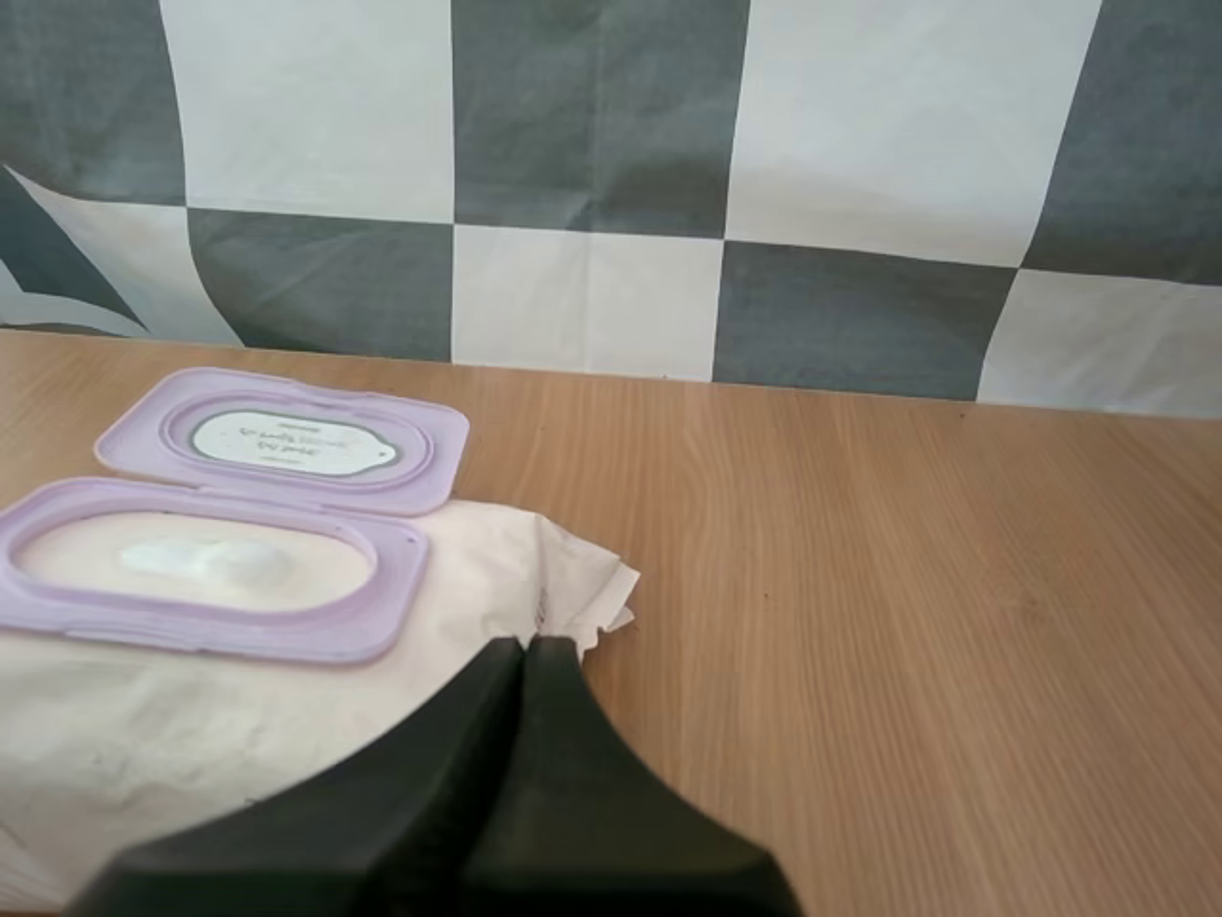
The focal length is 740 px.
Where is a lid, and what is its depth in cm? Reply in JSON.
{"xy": [273, 438], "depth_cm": 25.2}
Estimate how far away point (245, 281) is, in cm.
44.1
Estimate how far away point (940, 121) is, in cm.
36.4
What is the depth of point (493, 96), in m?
0.398
